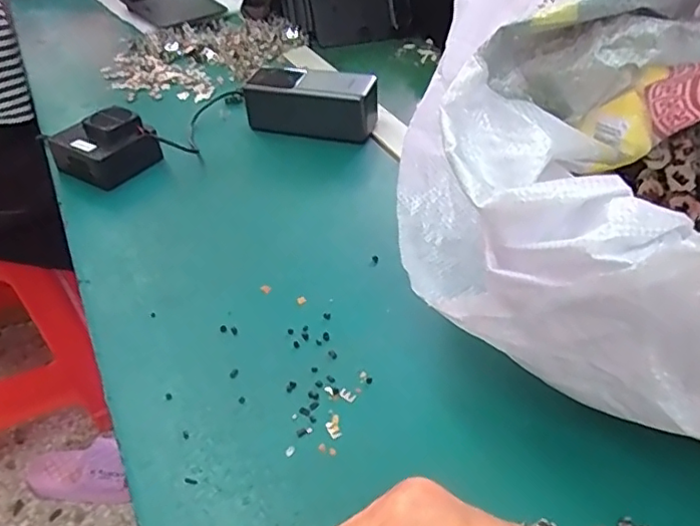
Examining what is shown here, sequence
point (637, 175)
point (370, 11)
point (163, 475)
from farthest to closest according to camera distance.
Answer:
point (370, 11) > point (637, 175) > point (163, 475)

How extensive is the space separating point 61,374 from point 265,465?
0.939 m

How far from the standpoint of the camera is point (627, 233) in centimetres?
23.5

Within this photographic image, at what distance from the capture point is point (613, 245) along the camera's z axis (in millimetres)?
236

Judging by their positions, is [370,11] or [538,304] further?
[370,11]

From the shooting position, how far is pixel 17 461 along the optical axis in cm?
120.2

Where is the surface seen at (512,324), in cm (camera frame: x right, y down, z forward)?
(7.8, 2.9, 28.5)

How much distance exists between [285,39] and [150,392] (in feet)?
1.909

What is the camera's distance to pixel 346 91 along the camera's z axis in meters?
0.576

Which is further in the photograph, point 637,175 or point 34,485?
point 34,485

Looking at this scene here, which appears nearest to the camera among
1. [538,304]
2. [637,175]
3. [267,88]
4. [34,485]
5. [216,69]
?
[538,304]

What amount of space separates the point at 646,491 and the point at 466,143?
208 millimetres

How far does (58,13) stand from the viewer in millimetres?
895

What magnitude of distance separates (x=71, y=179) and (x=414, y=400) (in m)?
0.395

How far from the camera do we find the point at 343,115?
0.586m

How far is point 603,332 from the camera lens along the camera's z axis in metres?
0.270

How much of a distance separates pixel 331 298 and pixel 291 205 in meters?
0.127

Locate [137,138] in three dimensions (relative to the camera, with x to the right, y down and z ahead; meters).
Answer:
(-0.198, -0.116, 0.557)

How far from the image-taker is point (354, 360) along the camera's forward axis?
383 millimetres

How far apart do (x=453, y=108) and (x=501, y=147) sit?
3.0 centimetres

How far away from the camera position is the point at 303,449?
336 mm

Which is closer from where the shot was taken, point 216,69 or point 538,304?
point 538,304

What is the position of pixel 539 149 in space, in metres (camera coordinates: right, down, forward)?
(0.089, -0.054, 0.281)
